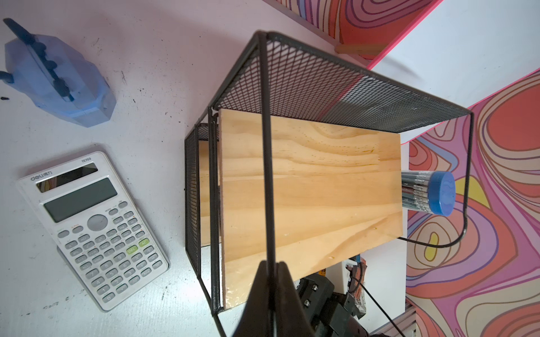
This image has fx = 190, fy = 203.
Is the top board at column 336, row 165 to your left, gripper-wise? No
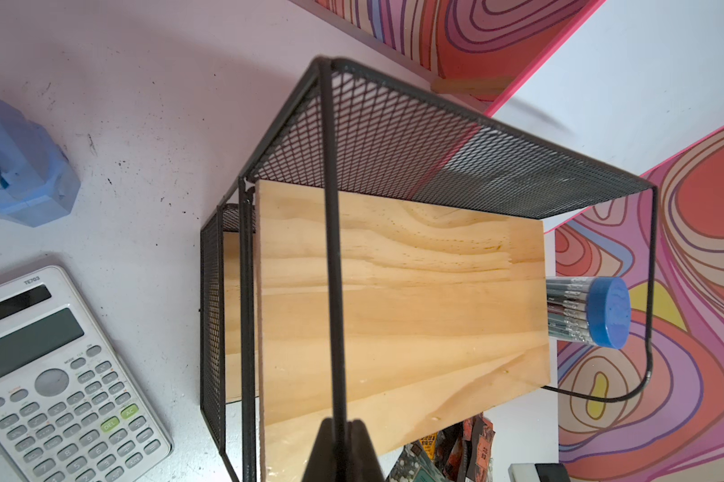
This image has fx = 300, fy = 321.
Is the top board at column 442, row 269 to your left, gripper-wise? No
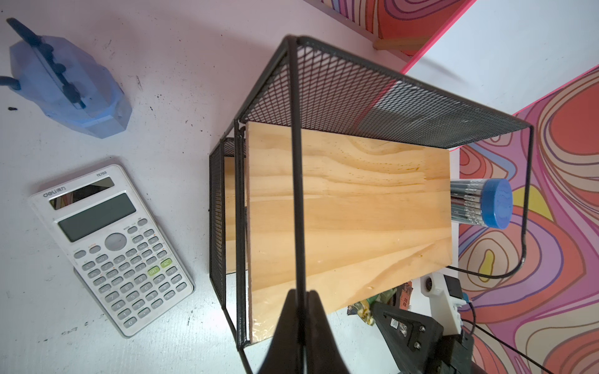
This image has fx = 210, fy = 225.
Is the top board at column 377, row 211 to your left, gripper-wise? No
